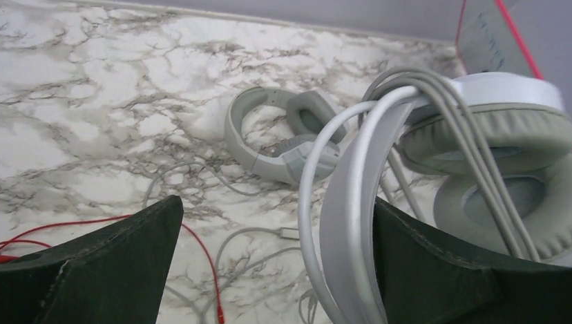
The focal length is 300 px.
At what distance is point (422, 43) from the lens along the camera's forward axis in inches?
31.90

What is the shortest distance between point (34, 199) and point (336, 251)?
0.455 m

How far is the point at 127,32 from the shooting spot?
0.549 m

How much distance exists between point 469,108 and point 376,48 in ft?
2.134

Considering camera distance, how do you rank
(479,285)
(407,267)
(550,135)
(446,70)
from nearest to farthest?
(479,285), (407,267), (550,135), (446,70)

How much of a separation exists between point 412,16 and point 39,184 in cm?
83.5

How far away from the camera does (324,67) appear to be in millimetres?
665

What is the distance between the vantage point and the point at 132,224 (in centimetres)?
10.0

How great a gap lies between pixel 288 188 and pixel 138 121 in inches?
10.79

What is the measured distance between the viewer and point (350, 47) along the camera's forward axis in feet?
2.349

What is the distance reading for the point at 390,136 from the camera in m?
0.150

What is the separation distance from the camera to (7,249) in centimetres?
37.7

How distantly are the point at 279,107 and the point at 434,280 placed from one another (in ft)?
1.732

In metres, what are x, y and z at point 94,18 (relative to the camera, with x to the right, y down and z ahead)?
(-0.347, -0.259, 0.538)

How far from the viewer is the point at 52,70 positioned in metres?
0.479

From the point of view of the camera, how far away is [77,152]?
1.459ft

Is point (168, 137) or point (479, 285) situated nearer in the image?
point (479, 285)

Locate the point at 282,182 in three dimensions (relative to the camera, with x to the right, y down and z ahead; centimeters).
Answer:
(-0.7, 3.5, 52.8)

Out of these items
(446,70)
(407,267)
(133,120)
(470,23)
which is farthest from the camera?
(446,70)

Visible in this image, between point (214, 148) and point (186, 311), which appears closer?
point (186, 311)

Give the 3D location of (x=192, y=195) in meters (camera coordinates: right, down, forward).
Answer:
(-0.148, 0.053, 0.473)

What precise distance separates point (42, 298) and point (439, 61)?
0.922m

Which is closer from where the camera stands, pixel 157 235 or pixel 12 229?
pixel 157 235
